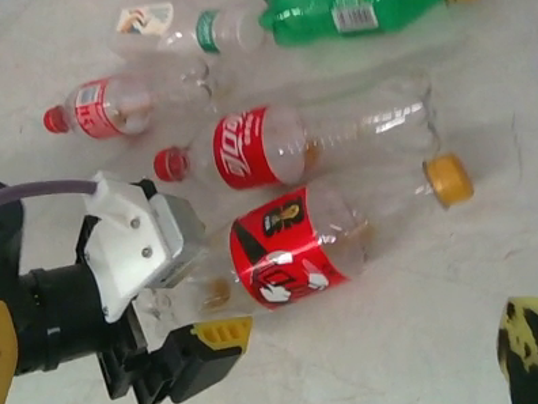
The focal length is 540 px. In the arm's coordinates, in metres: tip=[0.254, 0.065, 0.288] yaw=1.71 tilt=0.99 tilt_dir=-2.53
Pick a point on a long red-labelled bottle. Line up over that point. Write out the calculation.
Long red-labelled bottle: at (266, 144)
Where the gripper would land: (529, 332)
Gap right in the picture ≈ -0.138 m
Gap up in the picture ≈ 0.126 m
Picture right, in the arm's axes = (cos(yaw), sin(yaw)) = (cos(1.71), sin(1.71)) = (-0.139, 0.990)
Picture up, in the arm's axes = (-sin(yaw), cos(yaw)) = (-0.990, -0.139)
Move = gap right × picture right + gap up × picture up = -0.138 × (-0.139, 0.990) + 0.126 × (-0.990, -0.139) = (-0.106, -0.154) m
Goal = tip + move = (0.254, 0.065) + (-0.106, -0.154) = (0.148, -0.089) m
Length of the move = √((-0.106)² + (-0.154)²) = 0.187 m
Lined up before the move (within 0.02 m)? 0.187 ≥ 0.02, so no
